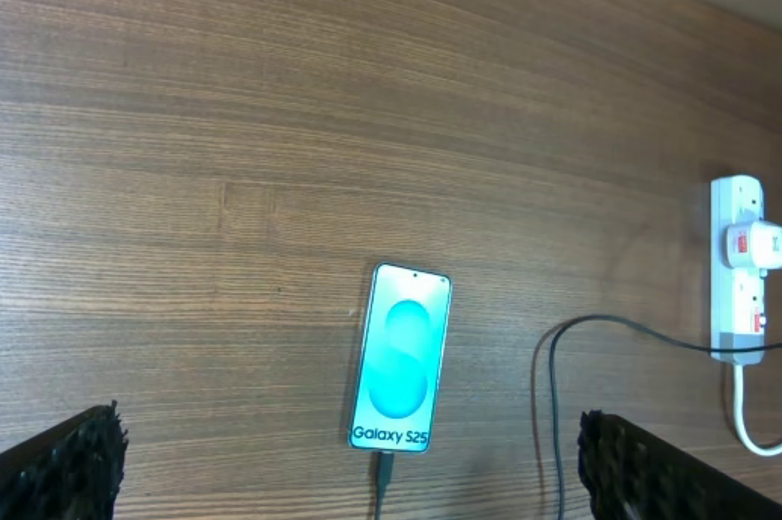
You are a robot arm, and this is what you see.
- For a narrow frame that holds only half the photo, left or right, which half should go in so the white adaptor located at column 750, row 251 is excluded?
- left
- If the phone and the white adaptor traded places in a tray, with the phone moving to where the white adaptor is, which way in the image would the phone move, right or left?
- right
